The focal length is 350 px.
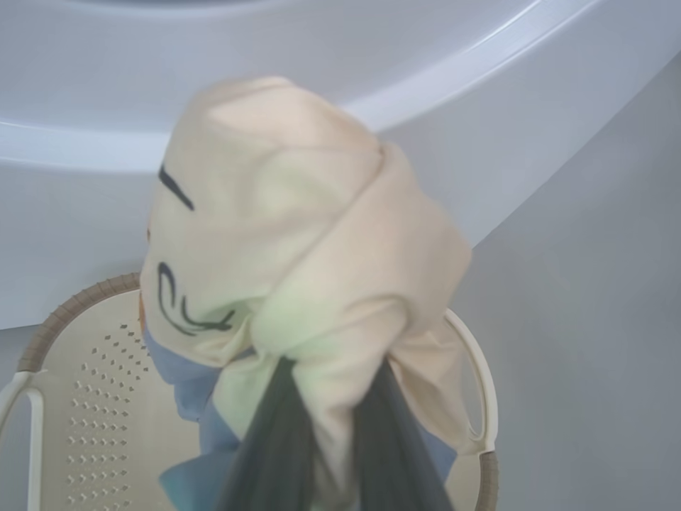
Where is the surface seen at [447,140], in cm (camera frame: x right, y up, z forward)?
(7.3, 7.7, 23.6)

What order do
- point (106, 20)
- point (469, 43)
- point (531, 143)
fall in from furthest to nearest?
point (531, 143)
point (469, 43)
point (106, 20)

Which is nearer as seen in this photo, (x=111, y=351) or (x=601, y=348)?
(x=111, y=351)

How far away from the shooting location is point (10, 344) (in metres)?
0.327

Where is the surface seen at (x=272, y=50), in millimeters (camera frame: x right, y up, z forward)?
(-33, 101, 174)

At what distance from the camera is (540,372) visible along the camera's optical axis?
434mm

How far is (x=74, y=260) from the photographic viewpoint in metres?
0.232

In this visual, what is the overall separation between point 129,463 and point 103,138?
278 mm

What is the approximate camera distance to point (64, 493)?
218 millimetres

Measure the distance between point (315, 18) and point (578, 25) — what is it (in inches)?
5.56

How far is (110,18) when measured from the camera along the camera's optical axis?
0.470 ft

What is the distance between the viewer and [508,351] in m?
0.442

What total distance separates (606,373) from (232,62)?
56.3 centimetres

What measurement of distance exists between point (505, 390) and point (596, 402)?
13.1cm

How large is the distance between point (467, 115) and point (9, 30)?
0.750 ft

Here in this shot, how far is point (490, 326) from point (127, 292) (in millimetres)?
419

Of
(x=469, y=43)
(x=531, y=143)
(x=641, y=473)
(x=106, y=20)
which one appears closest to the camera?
(x=106, y=20)

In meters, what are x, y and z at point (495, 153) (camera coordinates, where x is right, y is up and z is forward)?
(0.119, 0.077, 0.264)

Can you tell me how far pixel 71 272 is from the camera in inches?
9.45

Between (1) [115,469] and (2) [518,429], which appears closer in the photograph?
(1) [115,469]

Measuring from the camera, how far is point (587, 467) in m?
0.375

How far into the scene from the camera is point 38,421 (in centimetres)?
20.9

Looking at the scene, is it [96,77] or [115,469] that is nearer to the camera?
[96,77]
